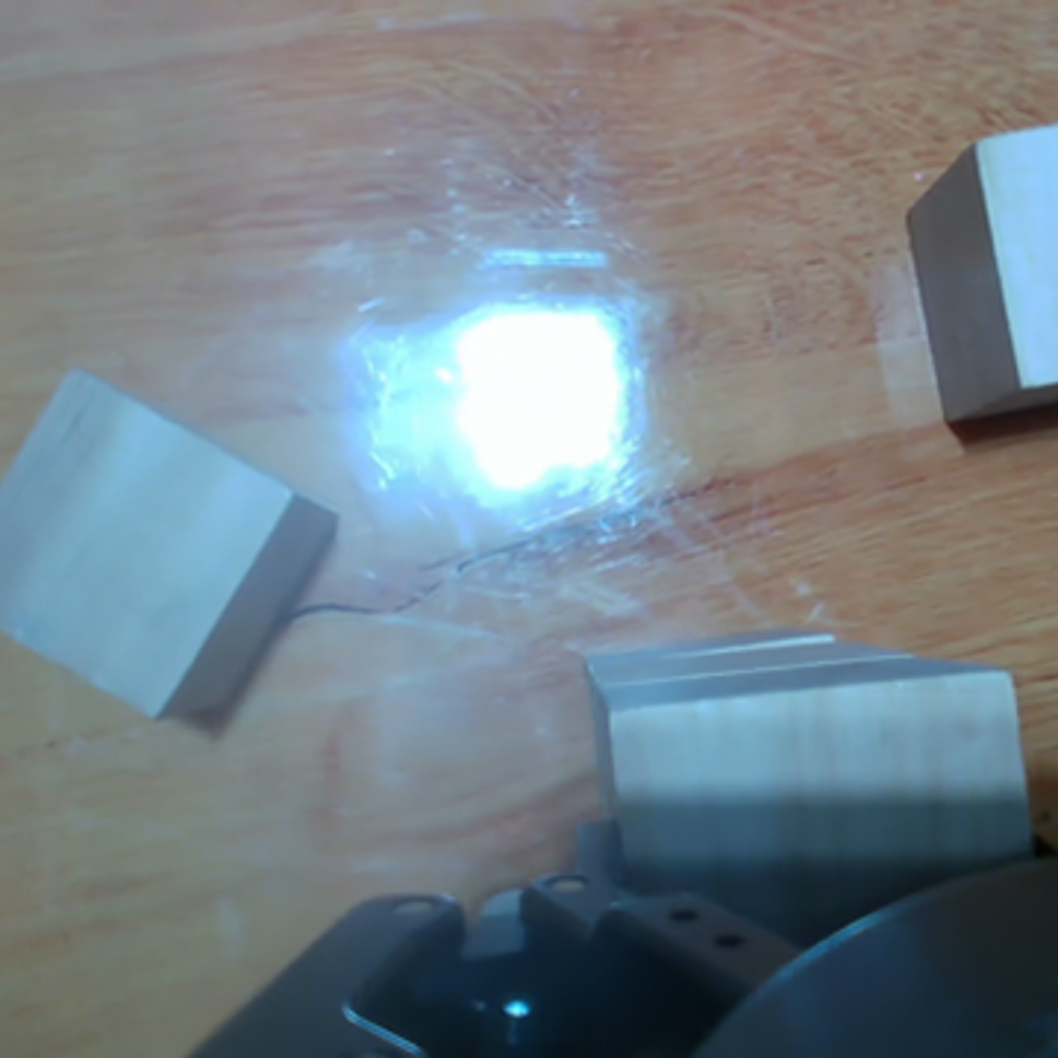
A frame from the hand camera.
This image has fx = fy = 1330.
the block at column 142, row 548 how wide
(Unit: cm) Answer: ~7.5 cm
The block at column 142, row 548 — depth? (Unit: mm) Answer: ~303 mm
